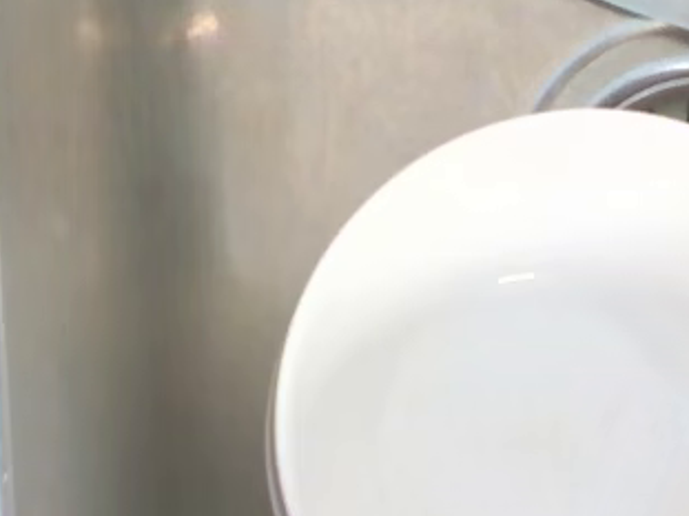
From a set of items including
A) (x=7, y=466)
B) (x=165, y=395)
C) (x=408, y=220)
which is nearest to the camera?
(x=7, y=466)

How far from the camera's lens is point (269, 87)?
0.40m

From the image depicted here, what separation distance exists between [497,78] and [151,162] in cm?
10.6

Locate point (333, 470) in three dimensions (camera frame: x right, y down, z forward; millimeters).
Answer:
(-2, 49, 302)

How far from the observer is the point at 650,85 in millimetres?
407

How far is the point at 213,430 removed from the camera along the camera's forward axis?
0.39 metres

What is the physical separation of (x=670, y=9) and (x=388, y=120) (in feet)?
0.30

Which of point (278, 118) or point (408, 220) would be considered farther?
point (278, 118)

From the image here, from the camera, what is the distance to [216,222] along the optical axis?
39.6 centimetres

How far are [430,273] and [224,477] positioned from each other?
0.11 metres

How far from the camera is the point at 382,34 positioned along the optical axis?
0.41 metres

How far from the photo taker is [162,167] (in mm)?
397

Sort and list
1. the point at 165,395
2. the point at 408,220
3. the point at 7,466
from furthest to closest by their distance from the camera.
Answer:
1. the point at 165,395
2. the point at 408,220
3. the point at 7,466

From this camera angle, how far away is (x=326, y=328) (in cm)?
30.2

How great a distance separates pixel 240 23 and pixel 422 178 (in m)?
0.12

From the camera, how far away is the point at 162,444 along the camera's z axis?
1.248 feet

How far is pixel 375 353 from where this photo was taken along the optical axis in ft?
1.01

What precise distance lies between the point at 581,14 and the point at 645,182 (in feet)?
0.39

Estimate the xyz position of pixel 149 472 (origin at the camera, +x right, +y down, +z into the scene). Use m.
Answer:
(-0.056, 0.061, 0.374)

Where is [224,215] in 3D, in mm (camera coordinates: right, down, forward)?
(-36, -13, 397)

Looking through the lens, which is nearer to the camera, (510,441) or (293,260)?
(510,441)

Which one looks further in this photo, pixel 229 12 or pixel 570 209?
pixel 229 12

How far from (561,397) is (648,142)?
0.06 metres
